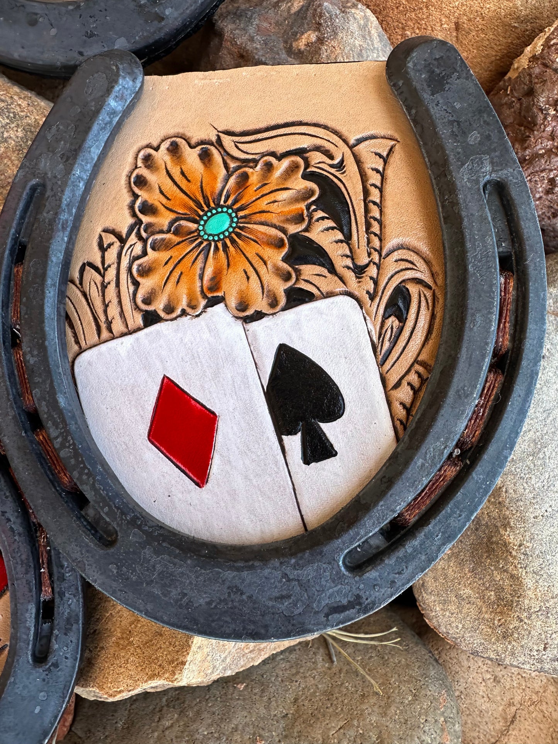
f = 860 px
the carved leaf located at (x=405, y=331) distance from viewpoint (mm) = 198
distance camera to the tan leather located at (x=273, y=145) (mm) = 210
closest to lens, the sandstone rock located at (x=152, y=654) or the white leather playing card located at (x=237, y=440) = white leather playing card
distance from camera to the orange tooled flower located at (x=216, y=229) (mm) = 209
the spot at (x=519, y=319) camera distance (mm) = 198
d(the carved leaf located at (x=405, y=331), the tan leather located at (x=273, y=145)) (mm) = 56
